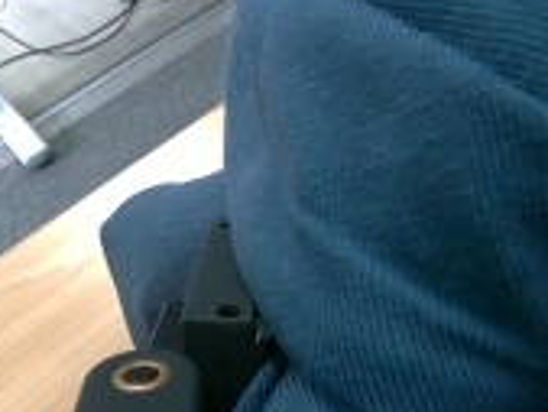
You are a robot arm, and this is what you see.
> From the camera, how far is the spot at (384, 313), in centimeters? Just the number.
6.5
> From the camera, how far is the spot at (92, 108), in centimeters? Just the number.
173.5
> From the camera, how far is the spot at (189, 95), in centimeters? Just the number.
166.7
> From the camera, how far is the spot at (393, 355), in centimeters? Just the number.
6.5
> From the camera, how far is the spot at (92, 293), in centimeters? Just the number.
41.6
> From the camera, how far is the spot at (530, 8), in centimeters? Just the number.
6.0
